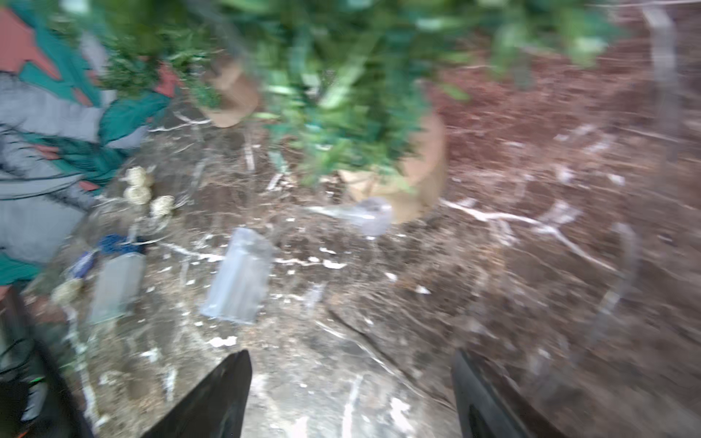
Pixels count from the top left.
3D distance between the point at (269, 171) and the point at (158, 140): 33.9 centimetres
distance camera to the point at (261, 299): 25.2 centimetres
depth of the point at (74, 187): 50.4 centimetres
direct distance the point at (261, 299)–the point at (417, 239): 16.5 centimetres
